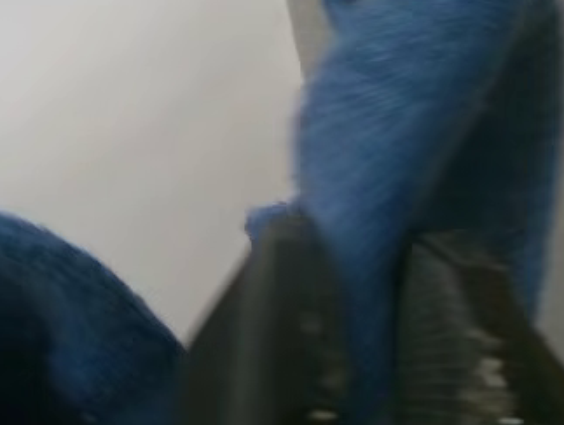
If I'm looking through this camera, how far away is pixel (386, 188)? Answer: 0.088 metres
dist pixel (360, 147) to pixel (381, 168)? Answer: 0.004 metres
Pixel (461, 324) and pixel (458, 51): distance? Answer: 0.037 metres
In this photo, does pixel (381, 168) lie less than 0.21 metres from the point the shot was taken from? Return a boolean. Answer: true
